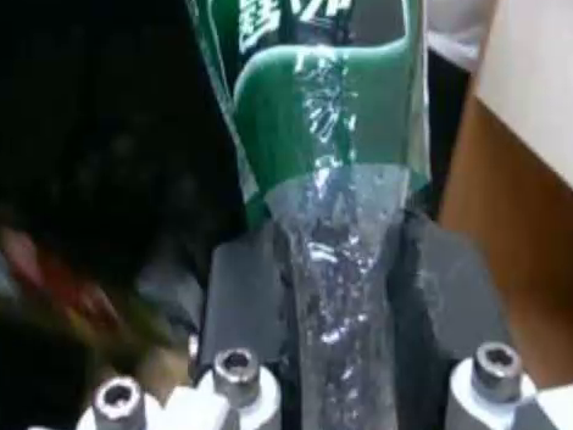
How far off is the green label at column 312, row 9 from whoever took this picture, in metres? A rough figure will do.
Answer:
about 0.11 m
Estimate the distance between the camera and the spot at pixel column 370, row 139. I need it in metres. A rough figure will do.
Answer:
about 0.11 m
The spot at pixel column 368, row 48 and the spot at pixel column 528, row 328: which is further from the camera?
Answer:
the spot at pixel column 528, row 328
From the green label at column 312, row 9, how far is the spot at pixel column 348, row 151, in metres? A rough figure will do.
Answer:
about 0.02 m
Distance between the spot at pixel column 370, row 139 and the spot at pixel column 528, row 328 please
I need it in metres. A rough figure will do.
Answer:
about 0.69 m
Along the viewing direction, how far away is the spot at pixel column 268, row 208, in metres? A rough figure will do.
Answer:
about 0.12 m
